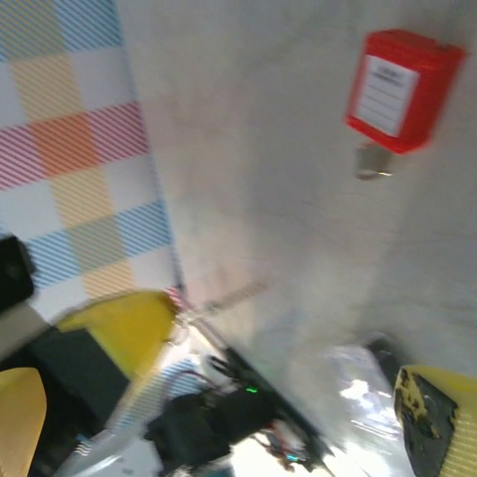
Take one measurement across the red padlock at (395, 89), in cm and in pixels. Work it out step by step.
True size ≈ 4.1 cm
Edges: (356, 76), (442, 105)
Size in pixels = √((442 − 356)² + (105 − 76)²) = 91 px
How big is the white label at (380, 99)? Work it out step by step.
True size ≈ 2.8 cm
Edges: (372, 125), (393, 64)
Size in pixels = √((393 − 372)² + (125 − 64)²) = 65 px
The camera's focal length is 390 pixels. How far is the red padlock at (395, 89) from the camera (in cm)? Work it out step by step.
Depth = focal length × true size / size in pixels = 390 × 4.1 / 91 = 17.6 cm
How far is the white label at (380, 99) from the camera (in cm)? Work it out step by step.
Depth = focal length × true size / size in pixels = 390 × 2.8 / 65 = 16.8 cm
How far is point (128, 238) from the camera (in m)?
0.704
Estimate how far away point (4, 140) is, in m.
0.585
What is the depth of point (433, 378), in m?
0.080
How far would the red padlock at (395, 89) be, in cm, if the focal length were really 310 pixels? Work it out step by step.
Depth = focal length × true size / size in pixels = 310 × 4.1 / 91 = 14.0 cm
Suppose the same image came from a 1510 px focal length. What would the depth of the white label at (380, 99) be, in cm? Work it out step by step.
Depth = focal length × true size / size in pixels = 1510 × 2.8 / 65 = 65.0 cm
